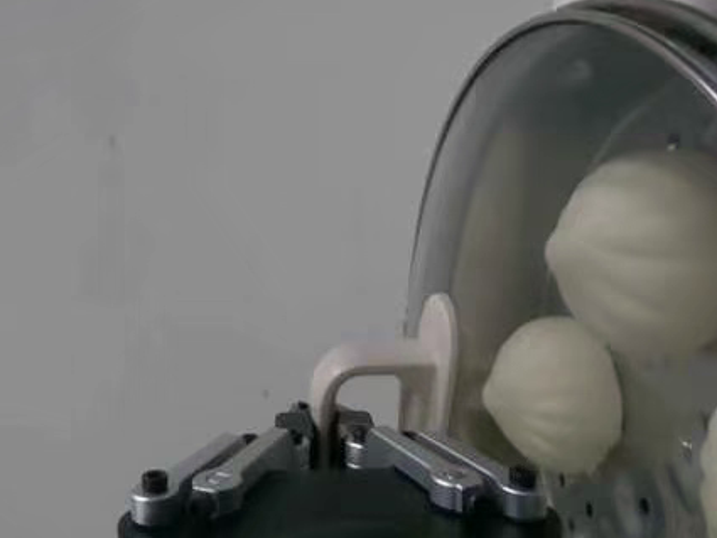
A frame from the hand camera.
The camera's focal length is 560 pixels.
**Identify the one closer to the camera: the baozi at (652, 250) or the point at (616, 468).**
the baozi at (652, 250)

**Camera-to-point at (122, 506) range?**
~49.1 cm

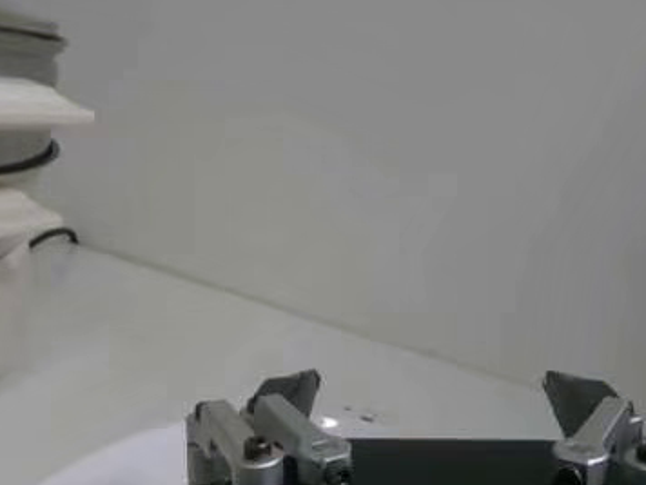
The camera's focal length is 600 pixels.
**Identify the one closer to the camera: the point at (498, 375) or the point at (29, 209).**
the point at (29, 209)

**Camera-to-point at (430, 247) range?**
~57.0 cm

